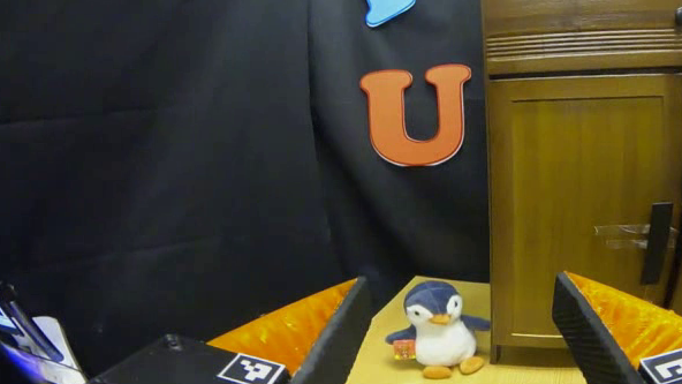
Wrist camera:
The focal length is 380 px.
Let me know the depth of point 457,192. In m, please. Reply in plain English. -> Estimated at 0.924 m.
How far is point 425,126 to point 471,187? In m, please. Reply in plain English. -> My estimate is 0.217 m.
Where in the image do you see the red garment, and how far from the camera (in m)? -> I can't find the red garment in this picture.
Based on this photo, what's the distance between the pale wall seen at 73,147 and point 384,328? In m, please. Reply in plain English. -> I don't see the pale wall anywhere in the frame.
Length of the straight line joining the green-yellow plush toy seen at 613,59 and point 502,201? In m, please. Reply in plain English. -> I can't tell, because I don't see any green-yellow plush toy.
